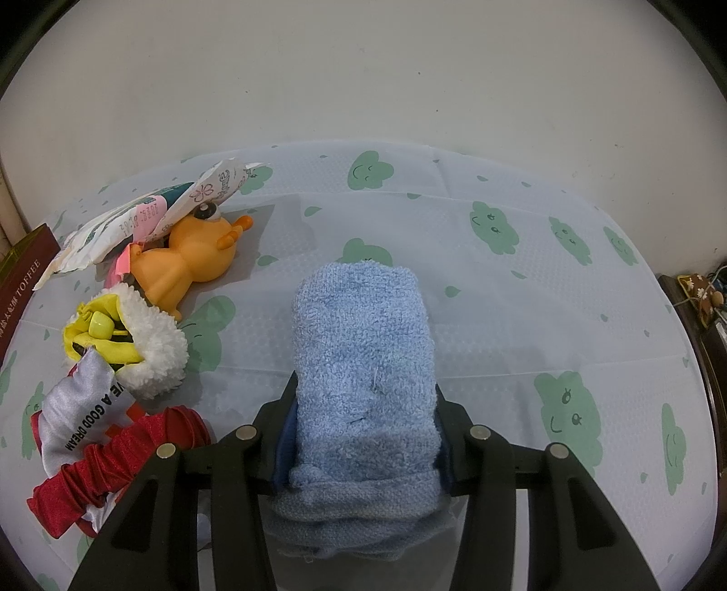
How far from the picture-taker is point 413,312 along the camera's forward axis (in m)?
0.115

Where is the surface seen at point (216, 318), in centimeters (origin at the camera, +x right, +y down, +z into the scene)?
(-8.4, 0.5, 14.4)

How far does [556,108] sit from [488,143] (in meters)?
0.113

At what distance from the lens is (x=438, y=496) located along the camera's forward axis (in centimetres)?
6.7

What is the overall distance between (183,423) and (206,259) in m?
0.095

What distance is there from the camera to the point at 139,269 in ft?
0.362

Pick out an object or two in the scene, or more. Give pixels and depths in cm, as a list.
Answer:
- cloud-printed cloth (455, 255): 18.1 cm
- folded blue terry towel (364, 346): 10.3 cm
- plain wall (364, 68): 22.2 cm
- desk (523, 318): 14.8 cm

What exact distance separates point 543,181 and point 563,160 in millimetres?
52

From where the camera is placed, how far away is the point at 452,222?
206mm

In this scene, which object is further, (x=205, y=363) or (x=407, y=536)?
(x=205, y=363)

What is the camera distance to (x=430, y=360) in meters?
0.105

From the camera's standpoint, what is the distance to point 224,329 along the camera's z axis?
139mm

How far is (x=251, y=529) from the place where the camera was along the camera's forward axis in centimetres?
4.2

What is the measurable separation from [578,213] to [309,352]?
0.336 meters

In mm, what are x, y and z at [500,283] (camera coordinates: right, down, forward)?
(90, -17, 166)

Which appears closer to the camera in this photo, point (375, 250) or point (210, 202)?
point (210, 202)

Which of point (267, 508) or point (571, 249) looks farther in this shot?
point (571, 249)

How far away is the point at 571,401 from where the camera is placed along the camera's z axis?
0.372 ft
